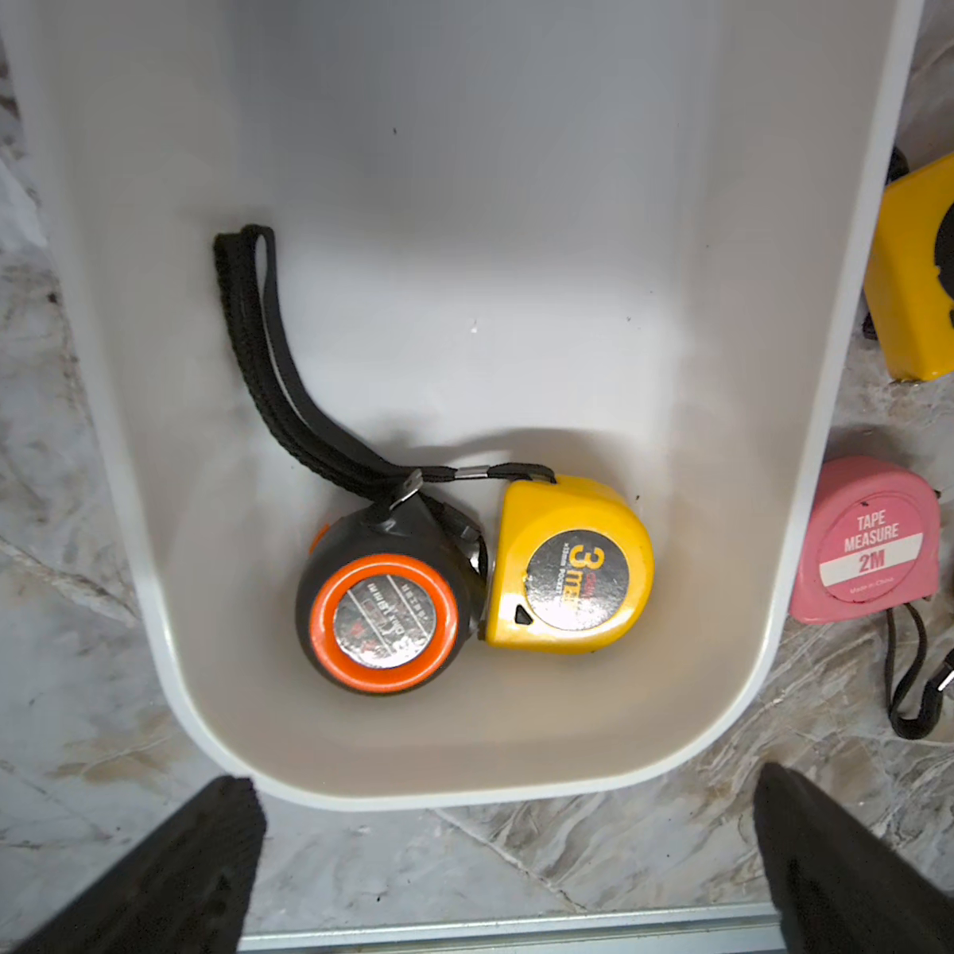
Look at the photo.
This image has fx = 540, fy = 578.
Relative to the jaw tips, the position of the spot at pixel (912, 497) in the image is higher.
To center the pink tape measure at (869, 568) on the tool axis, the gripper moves 5 inches to the right and 1 inch down.
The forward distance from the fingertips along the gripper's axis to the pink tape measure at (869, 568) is 4 inches.
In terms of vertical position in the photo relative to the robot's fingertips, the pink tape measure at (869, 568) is further up.
